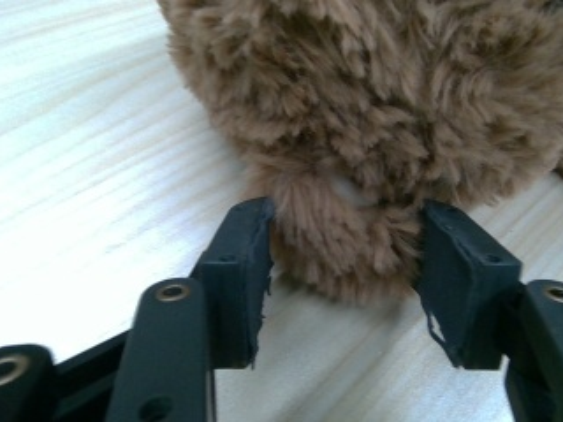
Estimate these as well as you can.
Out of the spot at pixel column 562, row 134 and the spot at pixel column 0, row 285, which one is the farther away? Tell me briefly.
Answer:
Probably the spot at pixel column 0, row 285.
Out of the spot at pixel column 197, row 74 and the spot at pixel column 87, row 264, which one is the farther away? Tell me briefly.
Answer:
Probably the spot at pixel column 87, row 264.
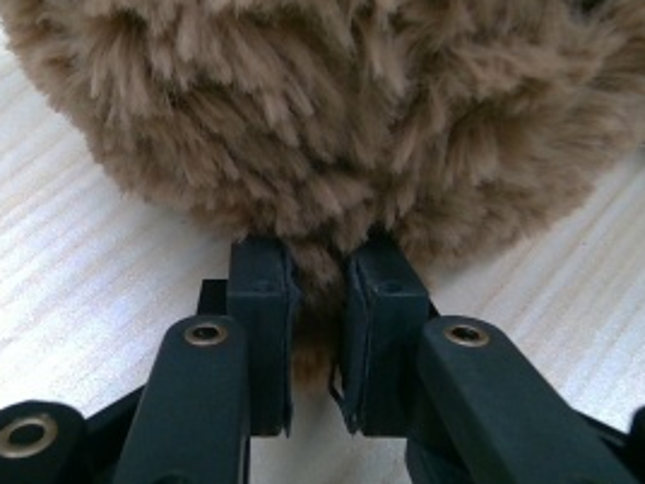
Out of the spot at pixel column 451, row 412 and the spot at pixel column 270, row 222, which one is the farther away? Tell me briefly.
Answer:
Probably the spot at pixel column 270, row 222.
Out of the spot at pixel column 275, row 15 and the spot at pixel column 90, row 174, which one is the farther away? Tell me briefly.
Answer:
Probably the spot at pixel column 90, row 174.
